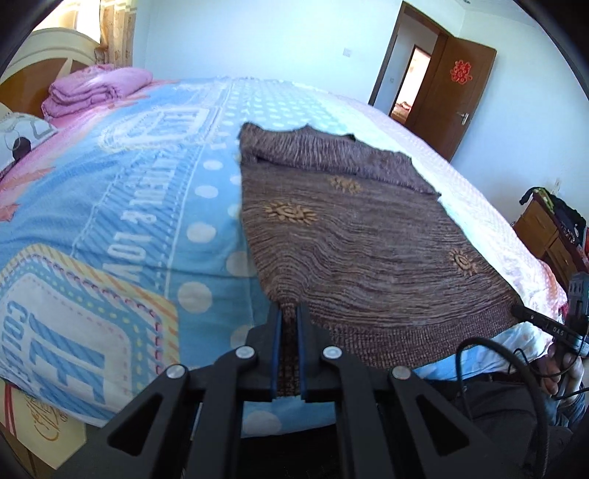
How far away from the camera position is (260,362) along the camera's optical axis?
74 millimetres

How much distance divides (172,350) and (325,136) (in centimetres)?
52.0

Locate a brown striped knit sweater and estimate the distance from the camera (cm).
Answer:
[360, 235], 26.7 cm

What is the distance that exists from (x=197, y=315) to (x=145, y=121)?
52.5cm

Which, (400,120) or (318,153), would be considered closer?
(318,153)

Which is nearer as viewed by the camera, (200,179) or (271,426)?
(271,426)

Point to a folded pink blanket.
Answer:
[91, 88]

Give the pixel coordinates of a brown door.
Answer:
(456,92)

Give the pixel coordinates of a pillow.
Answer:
(18,137)

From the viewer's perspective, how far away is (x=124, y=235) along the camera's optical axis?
0.624 feet

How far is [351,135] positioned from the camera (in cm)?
50.1

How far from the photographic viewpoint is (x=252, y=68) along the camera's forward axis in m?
1.63

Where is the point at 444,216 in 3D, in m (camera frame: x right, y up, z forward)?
(0.308, 0.068, 0.363)

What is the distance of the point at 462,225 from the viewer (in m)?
0.38

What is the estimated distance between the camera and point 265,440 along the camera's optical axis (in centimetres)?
12.7

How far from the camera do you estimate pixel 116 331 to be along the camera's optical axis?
13.6cm

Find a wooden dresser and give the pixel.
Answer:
(549, 235)

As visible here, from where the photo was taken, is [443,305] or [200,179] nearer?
[443,305]

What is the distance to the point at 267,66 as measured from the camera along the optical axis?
164.7cm

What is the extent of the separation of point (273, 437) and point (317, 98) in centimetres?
115.9

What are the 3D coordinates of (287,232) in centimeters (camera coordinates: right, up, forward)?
(-0.1, 2.0, 23.7)

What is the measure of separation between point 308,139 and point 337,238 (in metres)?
0.29
